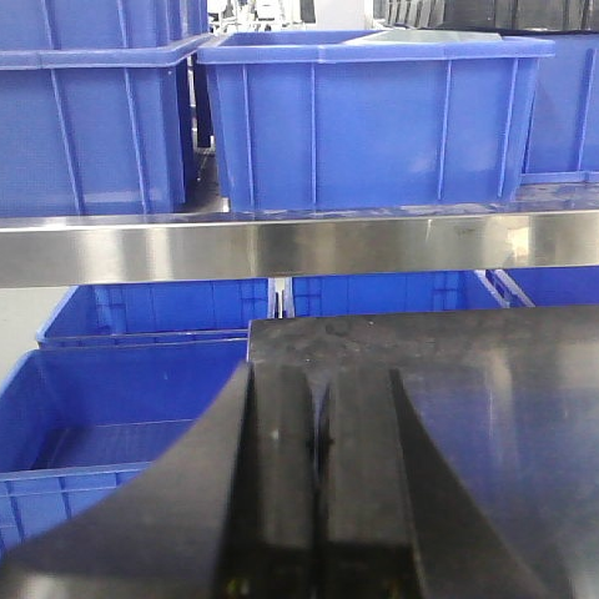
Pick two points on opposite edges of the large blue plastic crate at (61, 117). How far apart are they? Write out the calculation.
Real span ≈ 16.1 cm
Opposite edges: (59, 51), (64, 215)
Span in the image = √((64 − 59)² + (215 − 51)²) = 164 px
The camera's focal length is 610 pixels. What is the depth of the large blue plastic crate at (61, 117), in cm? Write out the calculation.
Depth = focal length × real span / span in the image = 610 × 16.1 / 164 = 59.9 cm
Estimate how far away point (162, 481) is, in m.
0.077
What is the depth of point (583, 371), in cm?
53.1
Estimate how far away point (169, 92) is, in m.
0.610
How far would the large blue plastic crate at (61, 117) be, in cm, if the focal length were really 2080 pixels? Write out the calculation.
Depth = focal length × real span / span in the image = 2080 × 16.1 / 164 = 204.2 cm
